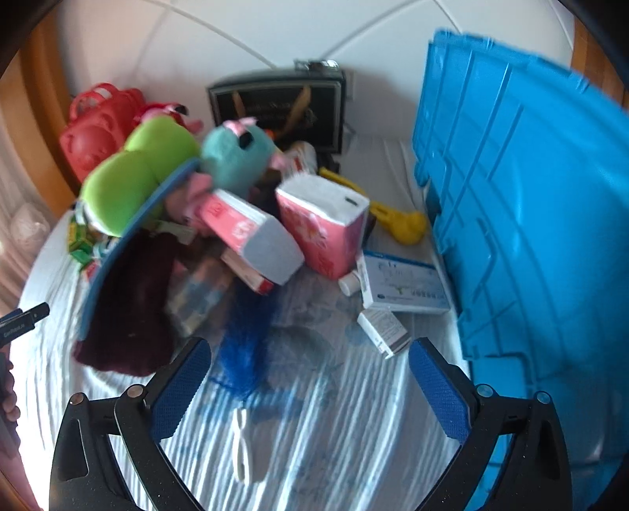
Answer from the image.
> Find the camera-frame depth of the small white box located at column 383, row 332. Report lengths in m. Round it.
0.24
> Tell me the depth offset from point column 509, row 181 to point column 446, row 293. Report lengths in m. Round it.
0.16
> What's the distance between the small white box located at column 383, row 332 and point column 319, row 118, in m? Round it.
0.38
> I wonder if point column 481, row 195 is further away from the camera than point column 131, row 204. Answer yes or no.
No
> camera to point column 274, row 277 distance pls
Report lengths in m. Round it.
0.26
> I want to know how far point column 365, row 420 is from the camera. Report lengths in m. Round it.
0.21
